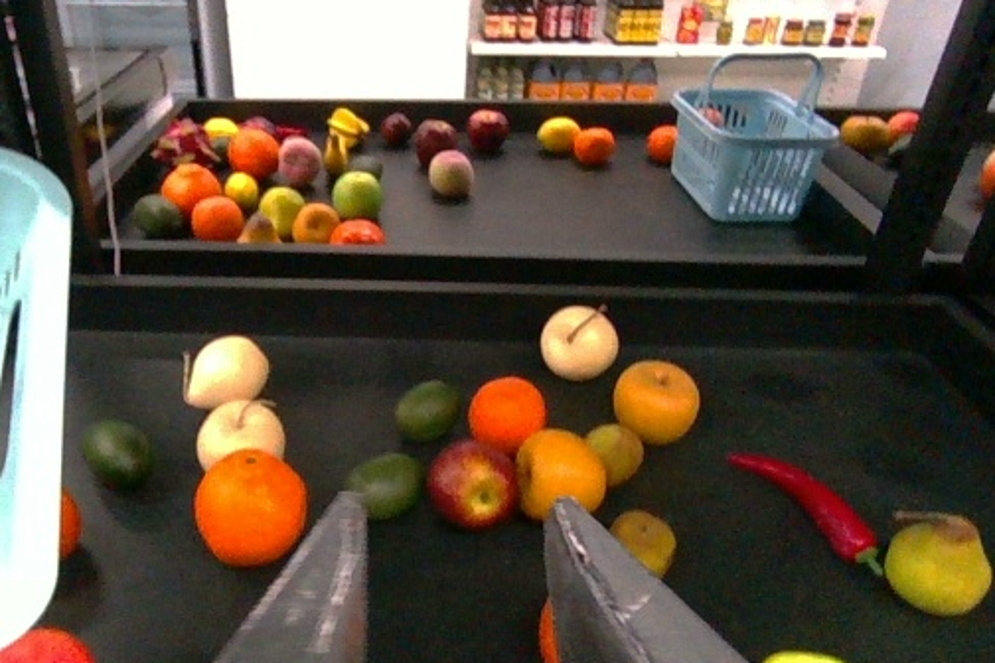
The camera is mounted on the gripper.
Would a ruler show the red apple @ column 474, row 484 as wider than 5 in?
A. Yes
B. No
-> B
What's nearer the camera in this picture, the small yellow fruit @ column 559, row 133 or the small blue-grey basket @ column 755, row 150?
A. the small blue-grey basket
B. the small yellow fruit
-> A
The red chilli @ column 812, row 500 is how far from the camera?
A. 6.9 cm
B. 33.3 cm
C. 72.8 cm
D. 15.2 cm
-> C
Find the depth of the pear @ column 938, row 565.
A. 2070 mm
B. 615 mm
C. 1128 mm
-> B
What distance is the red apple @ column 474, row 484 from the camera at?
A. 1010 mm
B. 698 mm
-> B
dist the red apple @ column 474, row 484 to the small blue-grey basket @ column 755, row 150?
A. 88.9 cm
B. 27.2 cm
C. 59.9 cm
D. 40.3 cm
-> A
